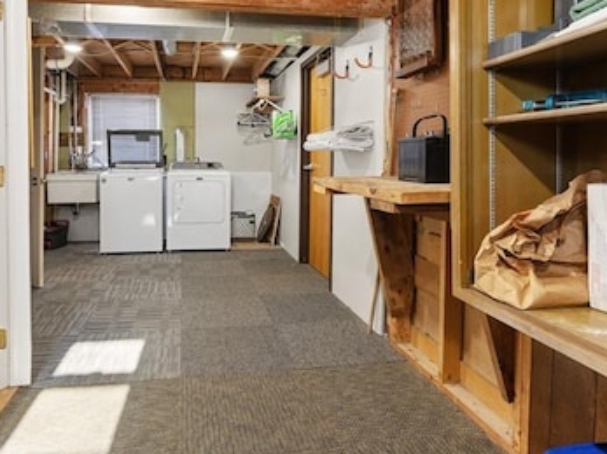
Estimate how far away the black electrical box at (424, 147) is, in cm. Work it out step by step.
Endpoints: (428, 114), (428, 183)
True size: about 28.5 cm
Size in the image = 183 - 114 = 69 px
Focal length: about 450 px
Distance = focal length * true size / size in the image = 450 * 28.5 / 69 = 185.9 cm
